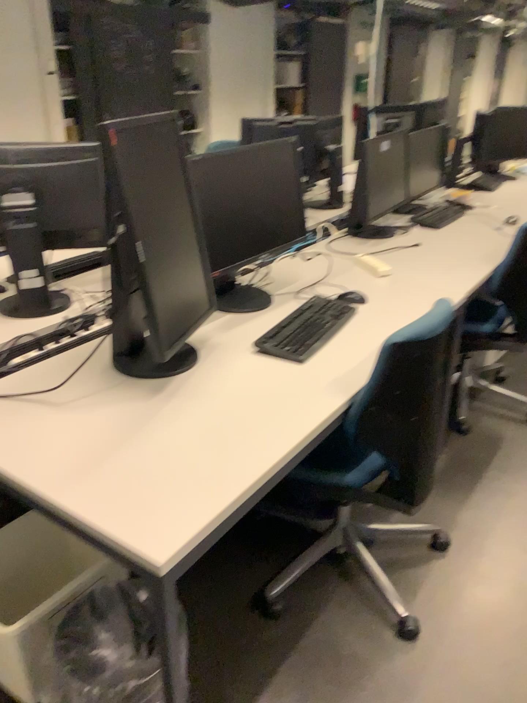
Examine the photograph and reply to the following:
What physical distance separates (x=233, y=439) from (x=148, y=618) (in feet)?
1.62

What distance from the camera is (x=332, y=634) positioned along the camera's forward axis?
5.54ft

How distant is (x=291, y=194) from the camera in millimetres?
2084

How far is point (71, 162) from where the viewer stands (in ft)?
6.28

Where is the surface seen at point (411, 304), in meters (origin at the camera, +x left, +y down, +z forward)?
(-0.54, -0.14, 2.10)

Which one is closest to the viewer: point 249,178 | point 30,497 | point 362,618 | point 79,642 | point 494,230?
point 30,497

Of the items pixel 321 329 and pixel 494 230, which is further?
pixel 494 230

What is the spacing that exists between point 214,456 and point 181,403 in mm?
246

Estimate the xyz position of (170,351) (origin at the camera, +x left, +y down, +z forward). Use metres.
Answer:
(0.26, 0.02, 1.62)

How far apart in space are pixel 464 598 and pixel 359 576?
1.07ft

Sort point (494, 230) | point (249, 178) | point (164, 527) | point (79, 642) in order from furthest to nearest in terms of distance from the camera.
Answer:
point (494, 230), point (249, 178), point (79, 642), point (164, 527)

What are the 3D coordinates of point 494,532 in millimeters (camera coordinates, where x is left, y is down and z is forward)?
(-831, 677, 2084)

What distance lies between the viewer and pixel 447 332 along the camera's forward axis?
1.52m

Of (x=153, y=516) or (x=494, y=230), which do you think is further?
(x=494, y=230)

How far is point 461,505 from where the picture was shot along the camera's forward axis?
2205 mm

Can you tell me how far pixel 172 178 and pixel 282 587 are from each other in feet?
4.17

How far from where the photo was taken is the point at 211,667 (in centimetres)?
159

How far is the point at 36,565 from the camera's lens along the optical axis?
1.75 meters

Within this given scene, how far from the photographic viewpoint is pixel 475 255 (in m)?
2.72

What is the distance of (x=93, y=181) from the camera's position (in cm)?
198

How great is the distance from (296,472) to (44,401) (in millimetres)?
727

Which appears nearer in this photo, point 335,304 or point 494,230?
point 335,304

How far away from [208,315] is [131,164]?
661 millimetres
